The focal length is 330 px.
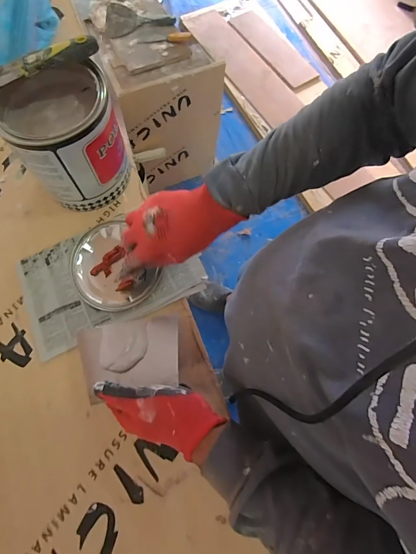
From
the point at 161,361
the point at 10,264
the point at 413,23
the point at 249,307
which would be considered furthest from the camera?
the point at 413,23

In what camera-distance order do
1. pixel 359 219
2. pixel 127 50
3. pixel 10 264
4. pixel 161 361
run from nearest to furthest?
1. pixel 359 219
2. pixel 161 361
3. pixel 10 264
4. pixel 127 50

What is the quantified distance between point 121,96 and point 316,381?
972 mm

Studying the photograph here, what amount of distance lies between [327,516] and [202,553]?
0.730 feet

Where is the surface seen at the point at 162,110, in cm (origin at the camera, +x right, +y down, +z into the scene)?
(-16.6, -59.7, 104.5)

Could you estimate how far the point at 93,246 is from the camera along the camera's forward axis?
1.788 ft

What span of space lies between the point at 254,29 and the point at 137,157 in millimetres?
1334

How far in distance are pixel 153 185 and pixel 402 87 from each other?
1.299 metres

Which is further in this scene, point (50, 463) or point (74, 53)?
point (50, 463)

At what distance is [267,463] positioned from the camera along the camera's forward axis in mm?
381

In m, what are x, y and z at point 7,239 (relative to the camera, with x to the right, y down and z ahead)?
(-0.357, -0.074, 0.543)

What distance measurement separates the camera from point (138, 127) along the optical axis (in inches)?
42.24

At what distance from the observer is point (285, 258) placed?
32.5cm

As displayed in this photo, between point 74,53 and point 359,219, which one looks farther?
point 74,53

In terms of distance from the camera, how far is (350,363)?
0.249 meters

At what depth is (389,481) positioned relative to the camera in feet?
0.695

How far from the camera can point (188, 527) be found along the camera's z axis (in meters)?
0.493

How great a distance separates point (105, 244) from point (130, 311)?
0.121m

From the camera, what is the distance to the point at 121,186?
560mm

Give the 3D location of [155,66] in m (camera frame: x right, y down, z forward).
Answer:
(-0.172, -0.677, 0.920)

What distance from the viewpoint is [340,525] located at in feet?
1.143

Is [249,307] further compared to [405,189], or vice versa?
[249,307]

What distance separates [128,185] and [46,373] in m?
0.336
